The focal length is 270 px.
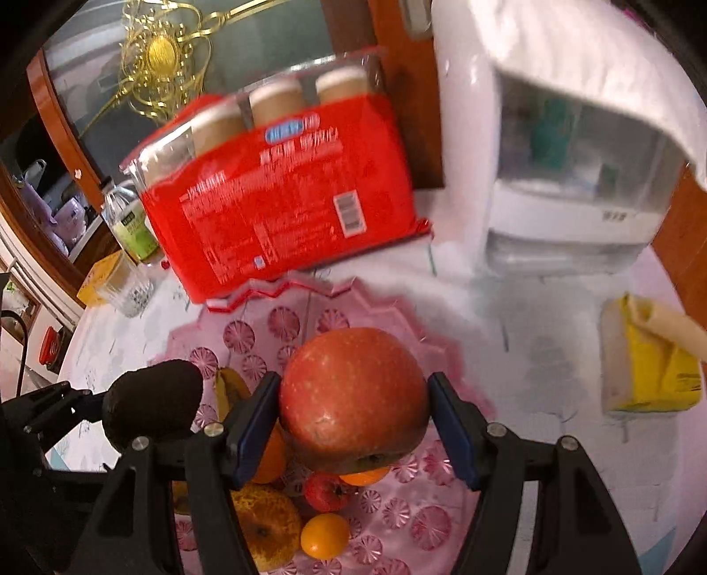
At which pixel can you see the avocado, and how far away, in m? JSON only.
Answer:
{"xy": [152, 399], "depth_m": 0.108}

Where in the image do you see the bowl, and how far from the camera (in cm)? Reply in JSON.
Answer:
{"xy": [273, 323], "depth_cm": 21.4}

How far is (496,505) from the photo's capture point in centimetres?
4.4

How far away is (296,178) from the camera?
0.219 m

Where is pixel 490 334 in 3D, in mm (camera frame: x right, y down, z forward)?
(120, 27, 216)

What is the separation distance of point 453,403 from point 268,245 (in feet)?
0.722

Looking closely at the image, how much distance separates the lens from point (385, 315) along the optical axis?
0.177m

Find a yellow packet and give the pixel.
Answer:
(649, 366)

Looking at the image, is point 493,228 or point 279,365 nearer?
point 493,228

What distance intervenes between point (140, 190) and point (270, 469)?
0.296m

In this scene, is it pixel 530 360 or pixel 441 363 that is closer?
pixel 441 363

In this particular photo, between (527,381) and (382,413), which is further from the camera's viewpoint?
(527,381)

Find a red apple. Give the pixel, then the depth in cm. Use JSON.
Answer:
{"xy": [353, 398], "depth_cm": 8.6}

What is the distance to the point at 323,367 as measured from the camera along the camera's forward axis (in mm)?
95

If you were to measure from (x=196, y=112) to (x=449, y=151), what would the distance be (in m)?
0.265

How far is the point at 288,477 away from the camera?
0.575 feet

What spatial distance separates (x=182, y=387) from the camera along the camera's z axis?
127mm

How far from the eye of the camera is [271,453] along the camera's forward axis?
149 millimetres

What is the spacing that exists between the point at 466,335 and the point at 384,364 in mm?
154

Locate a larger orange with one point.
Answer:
(264, 530)

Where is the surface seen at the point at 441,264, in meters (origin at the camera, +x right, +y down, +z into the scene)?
(0.090, -0.042, 0.270)

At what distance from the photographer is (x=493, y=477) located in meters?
0.054
